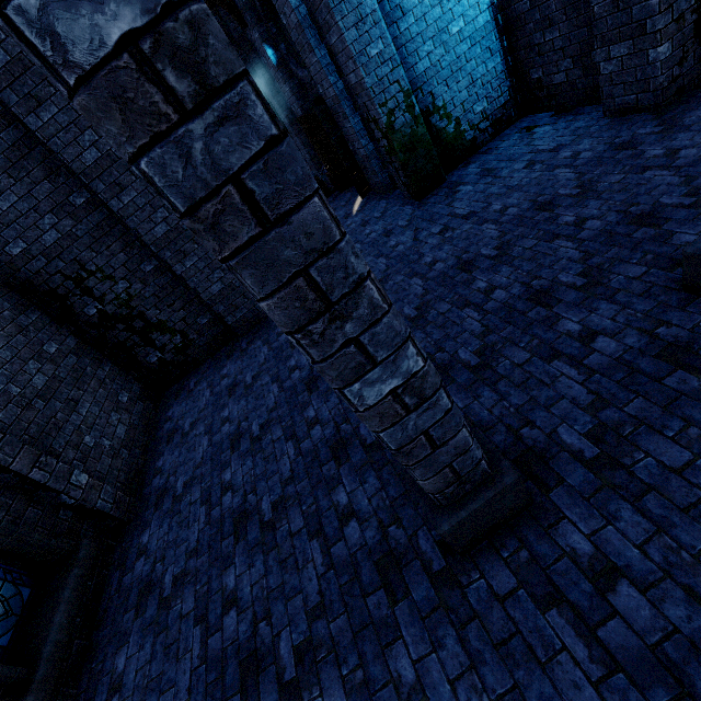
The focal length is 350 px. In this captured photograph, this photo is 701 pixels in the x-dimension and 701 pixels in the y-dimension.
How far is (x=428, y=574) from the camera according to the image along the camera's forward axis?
279 centimetres

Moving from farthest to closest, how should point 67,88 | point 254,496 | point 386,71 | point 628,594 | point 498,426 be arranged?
point 386,71 > point 254,496 > point 498,426 > point 628,594 > point 67,88

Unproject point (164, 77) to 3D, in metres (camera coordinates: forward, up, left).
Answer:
(1.03, 0.80, 0.55)

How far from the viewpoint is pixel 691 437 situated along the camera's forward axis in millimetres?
2492

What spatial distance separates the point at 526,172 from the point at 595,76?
86.1 inches

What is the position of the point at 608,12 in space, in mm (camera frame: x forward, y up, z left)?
(5219, 5031, -3841)

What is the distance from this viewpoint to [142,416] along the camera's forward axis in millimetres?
7449

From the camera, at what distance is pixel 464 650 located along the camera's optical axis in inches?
93.0

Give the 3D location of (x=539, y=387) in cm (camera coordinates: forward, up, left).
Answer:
(338, -35, -182)

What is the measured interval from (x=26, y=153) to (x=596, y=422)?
9.02 meters

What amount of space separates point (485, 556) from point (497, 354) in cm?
207

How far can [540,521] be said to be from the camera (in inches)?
104

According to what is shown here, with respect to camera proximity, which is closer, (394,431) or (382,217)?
(394,431)

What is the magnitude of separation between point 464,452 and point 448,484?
0.92ft

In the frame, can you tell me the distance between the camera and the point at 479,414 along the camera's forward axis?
11.6ft

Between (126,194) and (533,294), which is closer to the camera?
(533,294)

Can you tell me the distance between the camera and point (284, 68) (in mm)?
10852

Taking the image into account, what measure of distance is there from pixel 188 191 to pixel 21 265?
26.0ft

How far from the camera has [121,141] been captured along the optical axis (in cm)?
108

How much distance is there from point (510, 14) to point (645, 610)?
977cm

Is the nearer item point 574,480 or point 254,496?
point 574,480

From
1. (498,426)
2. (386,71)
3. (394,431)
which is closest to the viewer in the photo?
(394,431)

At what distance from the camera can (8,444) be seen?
183 inches
